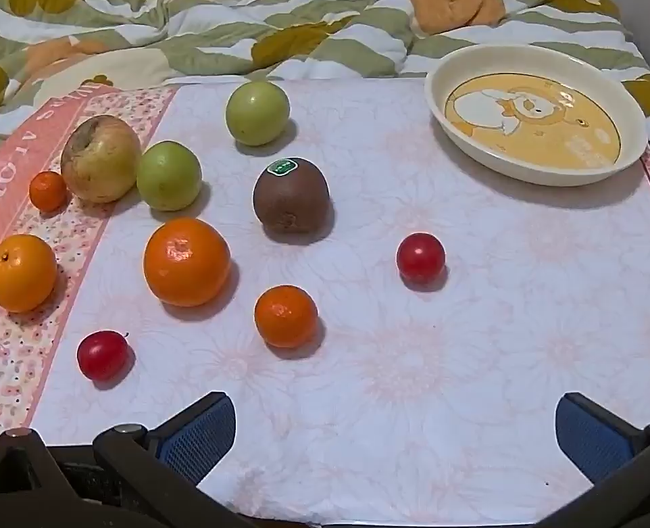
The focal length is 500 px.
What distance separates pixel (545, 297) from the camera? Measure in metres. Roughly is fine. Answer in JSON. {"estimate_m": 0.31}
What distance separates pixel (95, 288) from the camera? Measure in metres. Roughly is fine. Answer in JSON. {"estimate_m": 0.35}
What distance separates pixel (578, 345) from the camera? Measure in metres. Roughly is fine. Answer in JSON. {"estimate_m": 0.28}
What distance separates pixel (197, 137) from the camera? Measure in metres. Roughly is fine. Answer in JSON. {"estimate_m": 0.44}
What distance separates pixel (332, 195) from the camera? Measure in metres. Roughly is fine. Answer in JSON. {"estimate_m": 0.38}
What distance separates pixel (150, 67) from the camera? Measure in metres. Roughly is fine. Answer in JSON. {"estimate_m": 0.85}
